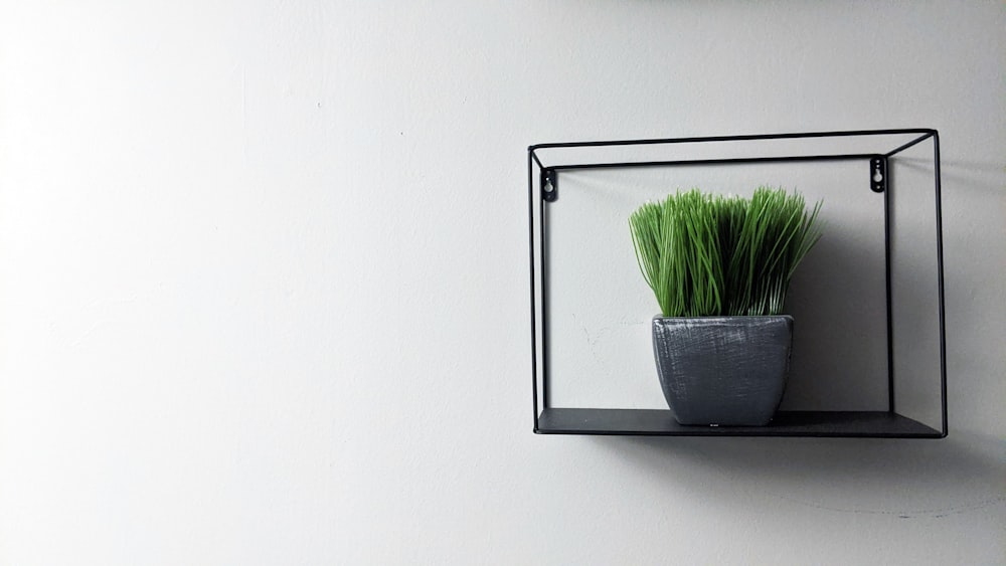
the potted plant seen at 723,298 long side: 0.187 m
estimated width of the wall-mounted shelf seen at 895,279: 0.374 m
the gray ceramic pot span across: 0.107 m
